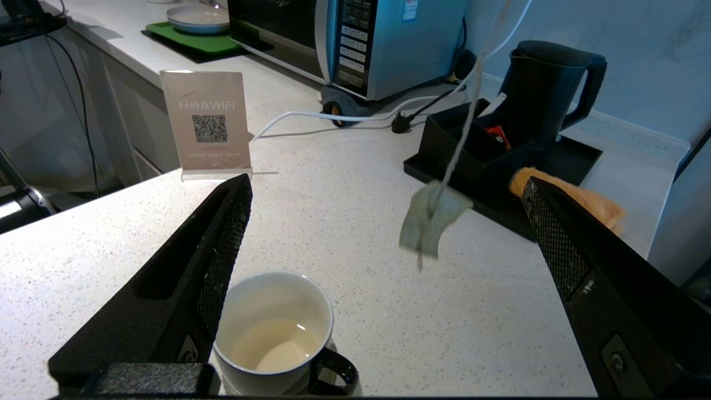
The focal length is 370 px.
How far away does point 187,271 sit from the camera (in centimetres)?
8.9

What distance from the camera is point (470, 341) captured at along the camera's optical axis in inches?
15.15

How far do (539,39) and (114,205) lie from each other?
86.6 centimetres

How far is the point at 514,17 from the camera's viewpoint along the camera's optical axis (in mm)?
812

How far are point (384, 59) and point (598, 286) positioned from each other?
0.685 metres

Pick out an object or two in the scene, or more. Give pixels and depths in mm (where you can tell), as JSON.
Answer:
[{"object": "thin white string", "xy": [472, 111]}, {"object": "tall matte black kettle", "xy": [546, 88], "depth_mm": 594}, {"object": "small grey-green fabric tea bag", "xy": [432, 215], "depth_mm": 518}, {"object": "little yellowish water", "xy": [274, 346]}]

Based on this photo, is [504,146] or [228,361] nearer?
[228,361]

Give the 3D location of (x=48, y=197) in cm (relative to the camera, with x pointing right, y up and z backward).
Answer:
(-108.2, 0.8, -130.1)

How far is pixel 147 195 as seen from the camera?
513 mm

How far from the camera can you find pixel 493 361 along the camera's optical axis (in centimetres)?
36.9

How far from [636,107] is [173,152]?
1.137 meters

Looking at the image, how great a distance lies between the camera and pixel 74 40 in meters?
1.214

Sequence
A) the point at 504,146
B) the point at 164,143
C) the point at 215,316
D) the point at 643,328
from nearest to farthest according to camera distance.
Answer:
the point at 643,328 < the point at 215,316 < the point at 504,146 < the point at 164,143

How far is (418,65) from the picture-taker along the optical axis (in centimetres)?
81.9

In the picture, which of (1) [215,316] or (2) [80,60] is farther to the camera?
(2) [80,60]

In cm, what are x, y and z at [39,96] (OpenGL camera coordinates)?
(-116.0, 38.1, -136.1)

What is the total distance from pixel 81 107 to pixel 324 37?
4.193ft

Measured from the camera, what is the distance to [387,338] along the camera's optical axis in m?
0.378
